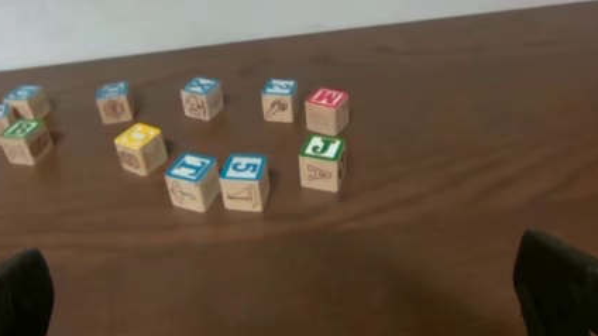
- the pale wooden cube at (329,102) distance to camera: 16 inches
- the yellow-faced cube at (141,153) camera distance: 15 inches
